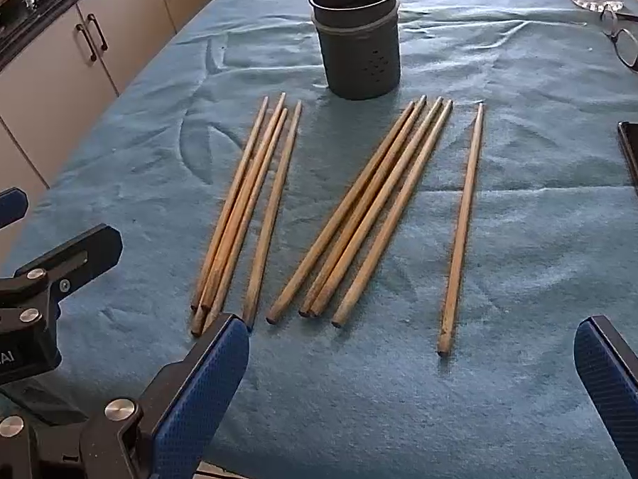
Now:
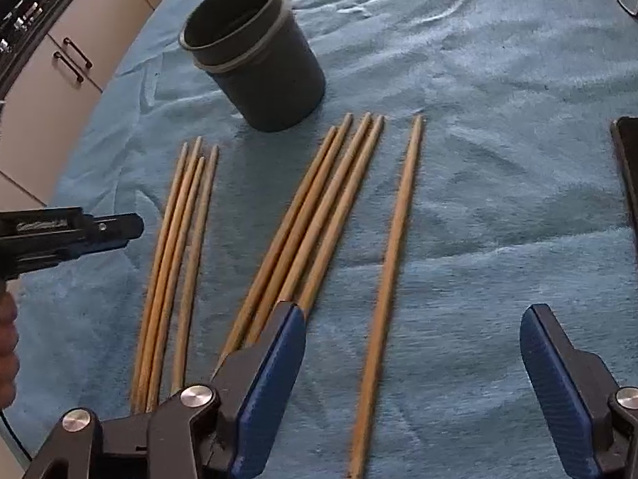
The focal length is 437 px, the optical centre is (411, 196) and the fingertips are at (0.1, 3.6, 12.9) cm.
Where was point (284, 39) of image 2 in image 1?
[390, 28]
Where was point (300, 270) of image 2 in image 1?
[389, 190]
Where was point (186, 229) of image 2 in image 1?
[270, 157]
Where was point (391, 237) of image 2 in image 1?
[467, 175]
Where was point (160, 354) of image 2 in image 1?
[237, 248]
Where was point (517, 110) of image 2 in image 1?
[549, 111]
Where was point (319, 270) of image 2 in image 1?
[407, 191]
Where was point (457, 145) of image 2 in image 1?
[509, 125]
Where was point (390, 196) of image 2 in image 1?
[461, 150]
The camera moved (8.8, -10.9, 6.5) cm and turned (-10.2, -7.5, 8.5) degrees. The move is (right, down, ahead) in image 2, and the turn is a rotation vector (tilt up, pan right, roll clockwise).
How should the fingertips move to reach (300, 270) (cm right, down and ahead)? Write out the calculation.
Match in image 1: (389, 190)
Lens distortion: small
Without the rotation = (389, 190) rotated by (10.2, 7.5, -8.5) degrees = (440, 110)
Shift in y = 110 - 270 = -160 px
Pixels from centre = 110 - 196 = -86 px
Depth = (focal length * move down - pixels from centre * move ahead) / shift = (437 * (-10.9) - (-86) * 6.5) / (-160) = (-4763.3 - (-559)) / (-160) = -4204.3 / (-160) = 26.3 cm
Right of the camera: about -6.9 cm
Down from the camera: about 4.6 cm
Offset = (right, down, depth) - fingertips = (-6.9, 4.6, 26.3) - (0.1, 3.6, 12.9) = (-7.0, 1.0, 13.4) cm
Between the fingers? no
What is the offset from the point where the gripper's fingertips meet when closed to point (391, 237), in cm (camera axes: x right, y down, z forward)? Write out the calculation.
Match in image 1: (467, 175)
Lens distortion: small
Without the rotation = (467, 175) rotated by (10.2, 7.5, -8.5) degrees = (519, 81)
Shift in y = 81 - 237 = -156 px
Pixels from centre = 81 - 196 = -115 px
Depth = (focal length * move down - pixels from centre * move ahead) / shift = (437 * (-10.9) - (-115) * 6.5) / (-156) = (-4763.3 - (-747.5)) / (-156) = -4015.8 / (-156) = 25.7 cm
Right of the camera = (x - centre x) * depth / focal length = (391 - 411) * 25.7 / 437 = -1.2 cm
Down from the camera = (y - centre y) * depth / focal length = (237 - 196) * 25.7 / 437 = 2.4 cm
Offset = (right, down, depth) - fingertips = (-1.2, 2.4, 25.7) - (0.1, 3.6, 12.9) = (-1.3, -1.2, 12.8) cm
Between the fingers? no
